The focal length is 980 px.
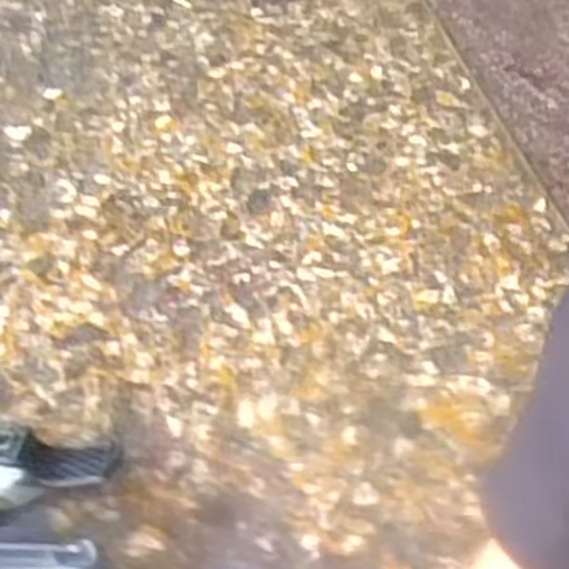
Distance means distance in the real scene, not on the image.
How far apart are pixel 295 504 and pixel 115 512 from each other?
0.324 feet

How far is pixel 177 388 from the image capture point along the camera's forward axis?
23.36 inches

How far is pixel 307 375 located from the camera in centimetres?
60.1

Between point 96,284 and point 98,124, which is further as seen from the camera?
point 98,124

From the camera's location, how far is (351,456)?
0.562 m

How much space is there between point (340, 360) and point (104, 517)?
6.85 inches

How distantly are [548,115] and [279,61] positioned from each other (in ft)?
0.750

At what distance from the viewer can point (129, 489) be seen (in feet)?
1.785

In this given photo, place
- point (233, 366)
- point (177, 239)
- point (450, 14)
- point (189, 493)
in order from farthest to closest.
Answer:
point (450, 14) > point (177, 239) > point (233, 366) > point (189, 493)

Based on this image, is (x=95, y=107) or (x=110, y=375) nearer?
(x=110, y=375)

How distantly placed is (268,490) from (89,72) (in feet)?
1.382

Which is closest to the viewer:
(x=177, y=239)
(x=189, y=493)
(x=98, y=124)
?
(x=189, y=493)

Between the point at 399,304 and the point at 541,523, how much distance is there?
0.962 feet

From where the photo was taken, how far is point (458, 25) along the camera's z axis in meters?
0.887

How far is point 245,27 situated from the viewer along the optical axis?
0.864 m

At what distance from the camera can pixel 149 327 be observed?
2.050ft

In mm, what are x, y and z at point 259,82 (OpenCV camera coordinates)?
(-20, -167, 809)

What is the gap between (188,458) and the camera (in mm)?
559

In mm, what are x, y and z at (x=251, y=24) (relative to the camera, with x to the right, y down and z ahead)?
(-29, -231, 867)

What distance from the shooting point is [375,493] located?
1.796ft

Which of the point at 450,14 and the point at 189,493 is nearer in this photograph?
the point at 189,493

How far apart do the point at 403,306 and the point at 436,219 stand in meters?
0.092

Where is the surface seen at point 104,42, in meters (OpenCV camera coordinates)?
(-0.154, -0.207, 0.840)
